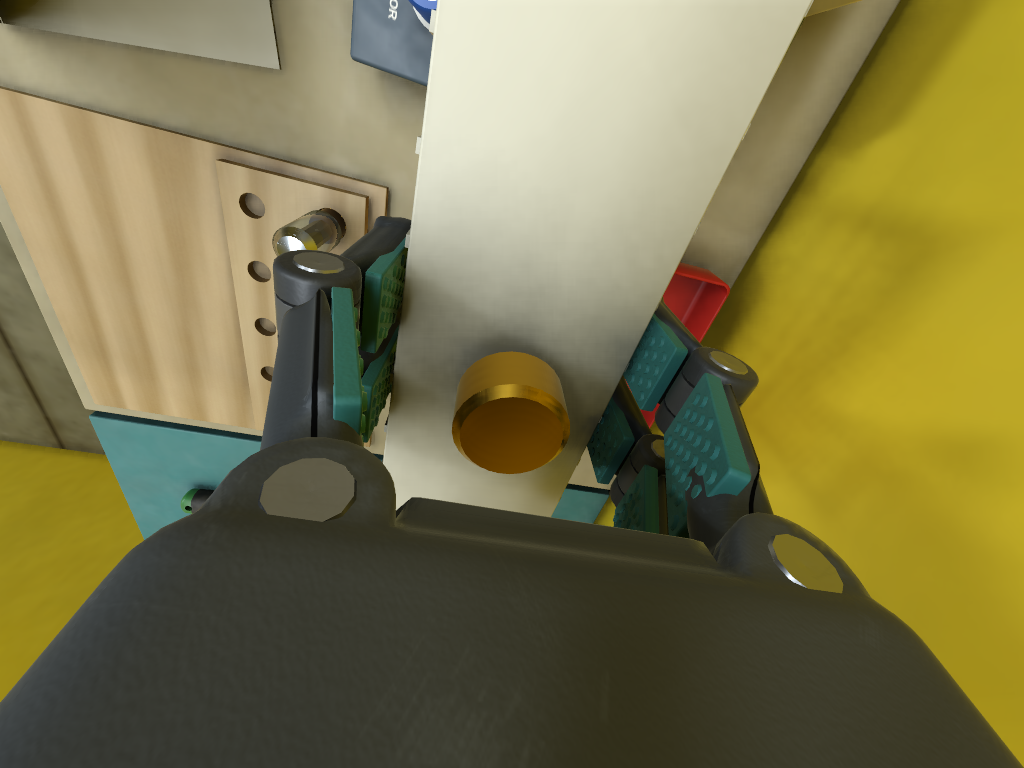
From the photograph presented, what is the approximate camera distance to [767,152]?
1.142ft

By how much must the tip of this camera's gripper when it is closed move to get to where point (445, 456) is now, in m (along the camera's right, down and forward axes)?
(-0.021, 0.037, 0.003)

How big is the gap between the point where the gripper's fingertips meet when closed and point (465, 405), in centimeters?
4.5

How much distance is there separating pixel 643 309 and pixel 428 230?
2.24 inches

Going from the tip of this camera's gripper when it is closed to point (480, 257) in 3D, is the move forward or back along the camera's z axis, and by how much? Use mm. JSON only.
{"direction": "back", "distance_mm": 34}

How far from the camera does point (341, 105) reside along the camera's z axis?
32.1 cm

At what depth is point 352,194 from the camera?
1.124 feet

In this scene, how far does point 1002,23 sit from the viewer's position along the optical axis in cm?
23.5

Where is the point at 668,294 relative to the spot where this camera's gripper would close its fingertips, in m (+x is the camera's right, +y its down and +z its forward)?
(0.166, -0.081, 0.289)

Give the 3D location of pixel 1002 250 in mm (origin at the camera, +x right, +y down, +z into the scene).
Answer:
(266, -73, 216)

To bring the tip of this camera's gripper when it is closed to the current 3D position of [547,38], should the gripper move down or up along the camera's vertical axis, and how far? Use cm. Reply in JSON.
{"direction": "up", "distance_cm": 4.9}

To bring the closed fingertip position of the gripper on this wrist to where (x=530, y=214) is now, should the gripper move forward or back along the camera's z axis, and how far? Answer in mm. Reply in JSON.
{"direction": "back", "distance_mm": 39}

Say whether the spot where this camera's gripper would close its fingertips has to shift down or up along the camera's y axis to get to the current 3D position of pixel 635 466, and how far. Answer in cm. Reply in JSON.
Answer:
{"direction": "down", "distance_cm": 3.6}

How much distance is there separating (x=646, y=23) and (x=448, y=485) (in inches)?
5.11

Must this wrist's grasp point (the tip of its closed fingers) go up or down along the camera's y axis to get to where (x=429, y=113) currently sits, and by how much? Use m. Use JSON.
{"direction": "up", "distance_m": 0.040}

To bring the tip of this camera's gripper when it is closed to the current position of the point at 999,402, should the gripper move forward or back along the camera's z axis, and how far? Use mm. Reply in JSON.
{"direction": "forward", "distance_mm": 77}

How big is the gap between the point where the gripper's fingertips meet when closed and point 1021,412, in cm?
26.5

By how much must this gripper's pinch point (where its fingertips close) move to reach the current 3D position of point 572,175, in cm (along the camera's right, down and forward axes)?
(1.4, -3.1, -4.4)

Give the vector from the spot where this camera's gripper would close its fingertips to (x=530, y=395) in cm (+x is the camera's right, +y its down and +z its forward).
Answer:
(0.5, 1.6, -4.2)
